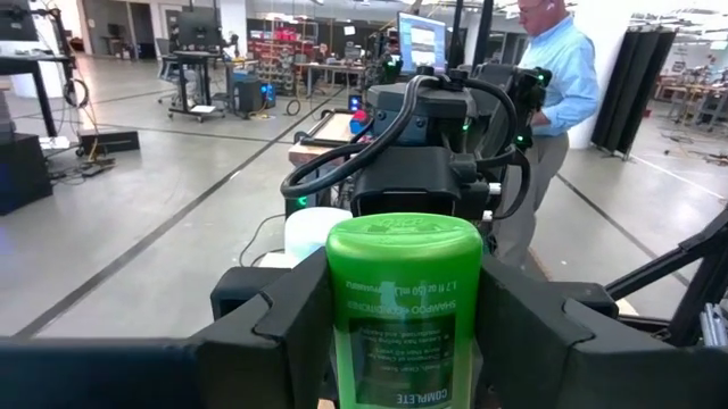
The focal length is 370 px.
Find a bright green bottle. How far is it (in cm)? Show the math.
Pixel: (405, 256)
Endpoints: (336, 311), (474, 311)
Size in the image = 474 − 336 = 138 px
True size ≈ 3.4 cm
Depth = focal length × true size ÷ size in the image = 370 × 3.4 ÷ 138 = 9.1 cm
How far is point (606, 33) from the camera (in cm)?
465.9
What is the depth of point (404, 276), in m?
0.084
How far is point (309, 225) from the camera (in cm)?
50.0
